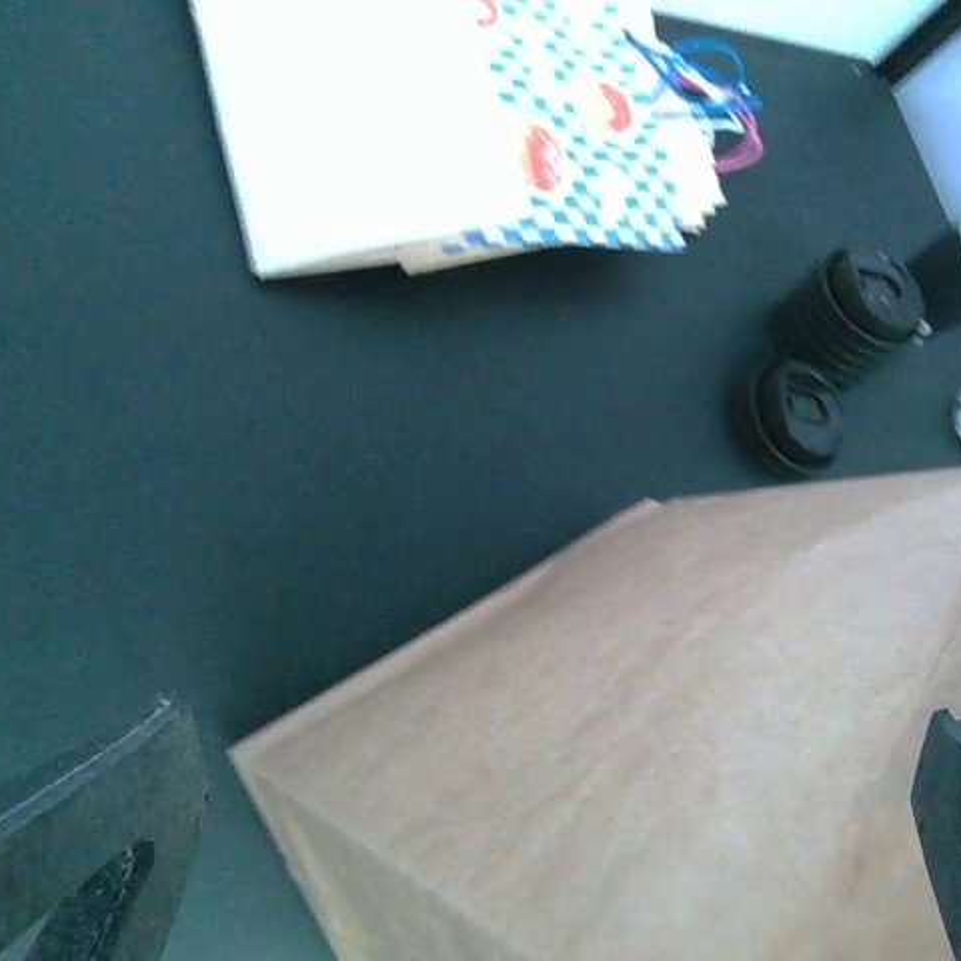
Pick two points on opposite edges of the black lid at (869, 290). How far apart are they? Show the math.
Physical span: about 7.9 cm
Endpoints: (827, 266), (921, 320)
Span in the image = sqrt((921 - 827)^2 + (320 - 266)^2) = 108 px
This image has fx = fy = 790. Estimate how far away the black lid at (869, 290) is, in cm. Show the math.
Depth = focal length * physical span / span in the image = 790 * 7.9 / 108 = 57.8 cm
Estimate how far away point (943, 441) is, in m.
0.665
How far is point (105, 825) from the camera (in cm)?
7.5
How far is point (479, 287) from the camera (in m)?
0.481
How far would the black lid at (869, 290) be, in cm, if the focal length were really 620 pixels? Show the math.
Depth = focal length * physical span / span in the image = 620 * 7.9 / 108 = 45.4 cm
